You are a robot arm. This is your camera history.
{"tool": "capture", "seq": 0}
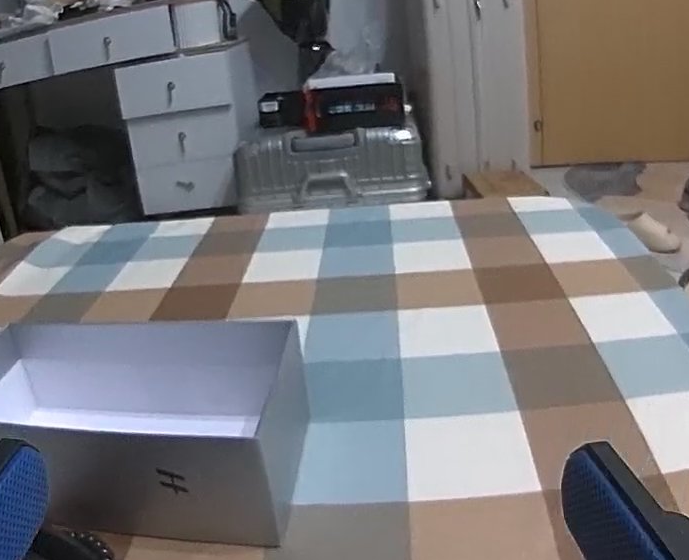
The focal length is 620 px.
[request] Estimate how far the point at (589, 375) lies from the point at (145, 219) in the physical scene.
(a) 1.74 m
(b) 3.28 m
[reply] (a)
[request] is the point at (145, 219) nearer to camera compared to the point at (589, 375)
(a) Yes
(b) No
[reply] (b)
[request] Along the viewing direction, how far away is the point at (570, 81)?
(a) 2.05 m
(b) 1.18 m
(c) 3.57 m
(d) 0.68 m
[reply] (a)
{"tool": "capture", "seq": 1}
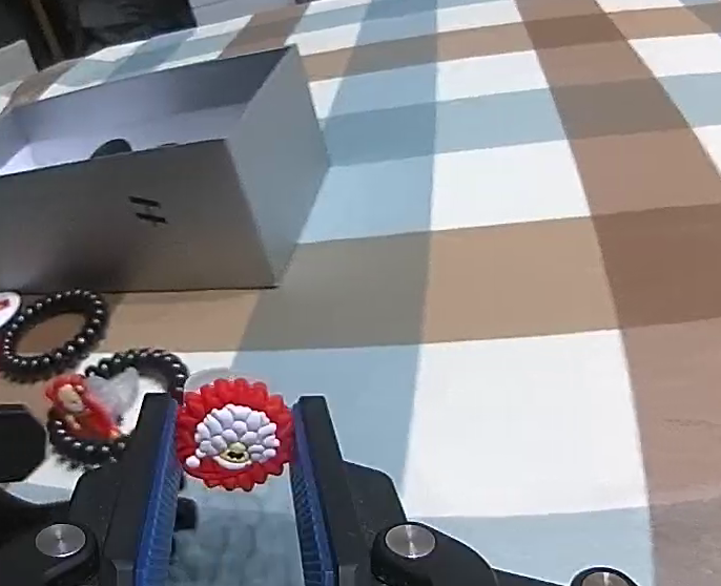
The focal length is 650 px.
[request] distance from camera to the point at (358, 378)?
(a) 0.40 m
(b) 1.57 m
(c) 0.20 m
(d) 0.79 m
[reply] (c)
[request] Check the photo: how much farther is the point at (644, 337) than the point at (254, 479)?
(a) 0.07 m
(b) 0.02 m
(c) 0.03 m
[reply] (a)
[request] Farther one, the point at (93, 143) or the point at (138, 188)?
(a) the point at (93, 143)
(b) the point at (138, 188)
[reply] (a)
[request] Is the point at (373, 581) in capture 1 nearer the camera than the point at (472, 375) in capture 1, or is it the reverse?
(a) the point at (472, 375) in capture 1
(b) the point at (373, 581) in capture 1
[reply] (b)
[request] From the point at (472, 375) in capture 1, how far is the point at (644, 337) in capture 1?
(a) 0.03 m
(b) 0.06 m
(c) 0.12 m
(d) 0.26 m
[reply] (b)
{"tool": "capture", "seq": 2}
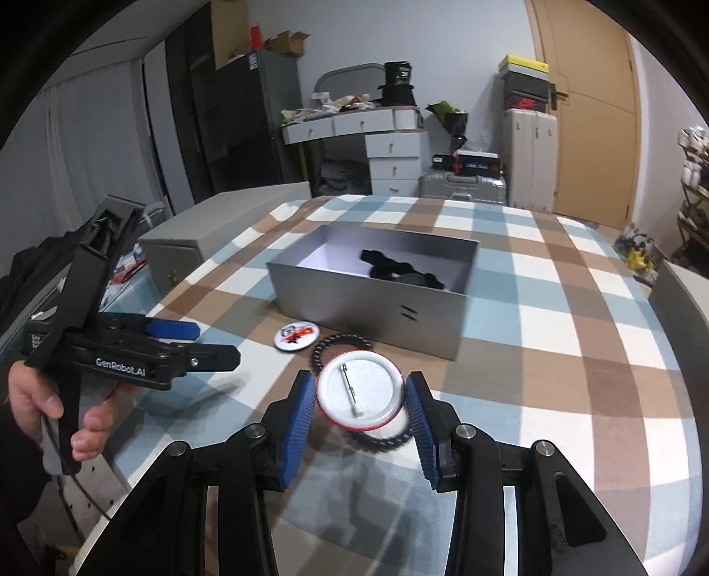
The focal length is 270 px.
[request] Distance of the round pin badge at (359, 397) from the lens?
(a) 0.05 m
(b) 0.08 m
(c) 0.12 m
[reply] (c)
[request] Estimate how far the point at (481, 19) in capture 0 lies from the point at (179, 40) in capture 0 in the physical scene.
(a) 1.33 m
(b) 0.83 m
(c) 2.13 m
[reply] (b)
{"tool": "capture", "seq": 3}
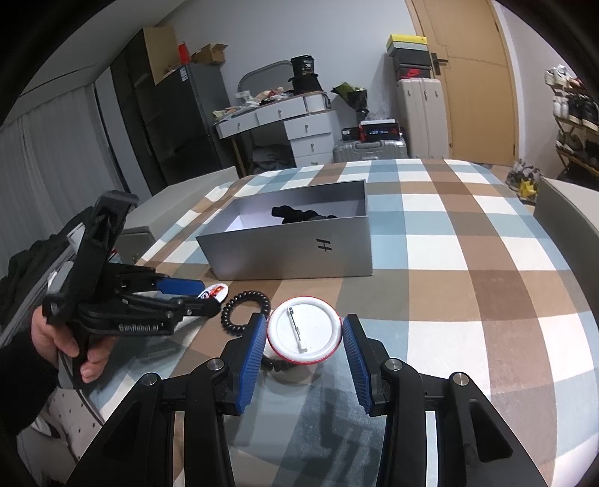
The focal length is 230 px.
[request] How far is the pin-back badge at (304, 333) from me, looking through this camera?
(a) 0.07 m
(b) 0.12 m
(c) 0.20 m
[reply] (b)
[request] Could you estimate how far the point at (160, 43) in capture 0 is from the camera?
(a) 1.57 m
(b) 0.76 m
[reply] (a)
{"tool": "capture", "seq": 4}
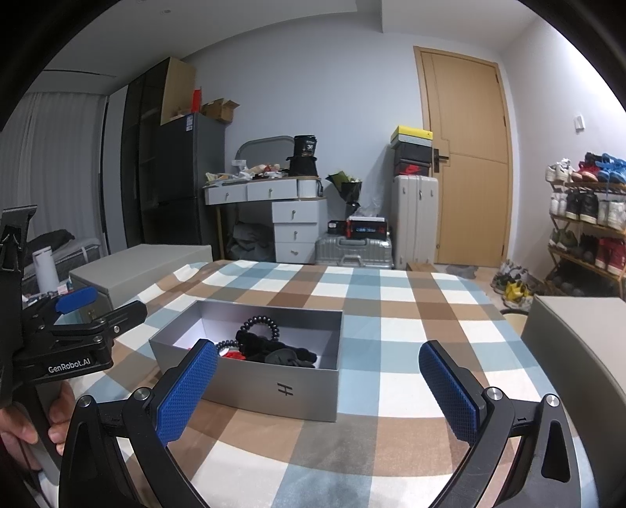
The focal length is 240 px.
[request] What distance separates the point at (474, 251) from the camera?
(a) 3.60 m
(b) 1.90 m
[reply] (b)
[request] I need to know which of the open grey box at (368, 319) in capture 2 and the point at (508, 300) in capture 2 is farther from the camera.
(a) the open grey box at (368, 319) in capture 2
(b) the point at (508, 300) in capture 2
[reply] (b)
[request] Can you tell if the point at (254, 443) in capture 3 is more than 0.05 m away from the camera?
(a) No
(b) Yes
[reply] (b)
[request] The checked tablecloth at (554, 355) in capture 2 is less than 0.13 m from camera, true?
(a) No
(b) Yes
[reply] (a)
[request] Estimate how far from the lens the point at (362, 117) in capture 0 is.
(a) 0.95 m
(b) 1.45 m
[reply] (b)
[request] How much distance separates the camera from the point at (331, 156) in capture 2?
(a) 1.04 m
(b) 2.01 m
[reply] (b)
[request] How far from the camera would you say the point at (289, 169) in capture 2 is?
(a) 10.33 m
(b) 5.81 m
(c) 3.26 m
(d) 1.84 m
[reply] (d)
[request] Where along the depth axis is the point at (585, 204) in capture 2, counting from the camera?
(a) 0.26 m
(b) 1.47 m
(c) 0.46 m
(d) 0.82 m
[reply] (b)
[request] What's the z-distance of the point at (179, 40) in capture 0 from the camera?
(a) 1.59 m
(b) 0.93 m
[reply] (a)
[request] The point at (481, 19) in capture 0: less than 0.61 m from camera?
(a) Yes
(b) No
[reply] (b)
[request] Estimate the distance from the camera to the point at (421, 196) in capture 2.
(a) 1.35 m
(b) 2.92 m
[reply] (a)
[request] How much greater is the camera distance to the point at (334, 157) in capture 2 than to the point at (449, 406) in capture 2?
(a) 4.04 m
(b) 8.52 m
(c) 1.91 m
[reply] (c)
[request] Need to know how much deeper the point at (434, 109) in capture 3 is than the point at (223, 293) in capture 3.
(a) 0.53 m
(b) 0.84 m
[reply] (b)
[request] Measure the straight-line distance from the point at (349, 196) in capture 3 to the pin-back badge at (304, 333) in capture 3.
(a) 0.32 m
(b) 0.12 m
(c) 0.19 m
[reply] (c)
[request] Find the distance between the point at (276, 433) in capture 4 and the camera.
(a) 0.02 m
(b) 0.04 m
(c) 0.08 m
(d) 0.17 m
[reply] (d)
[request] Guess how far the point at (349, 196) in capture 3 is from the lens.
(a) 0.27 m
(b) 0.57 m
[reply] (a)
